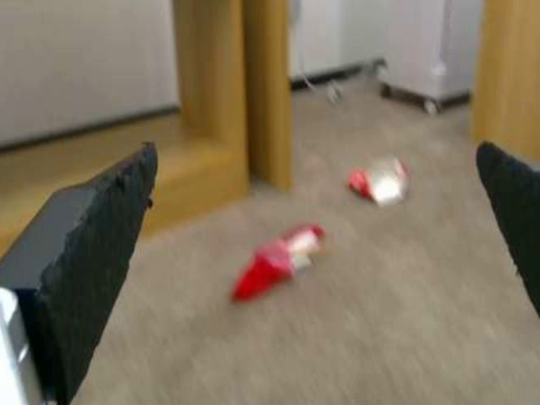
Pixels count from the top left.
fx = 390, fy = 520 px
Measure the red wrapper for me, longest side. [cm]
22.4 centimetres
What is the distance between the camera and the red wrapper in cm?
74.1 centimetres
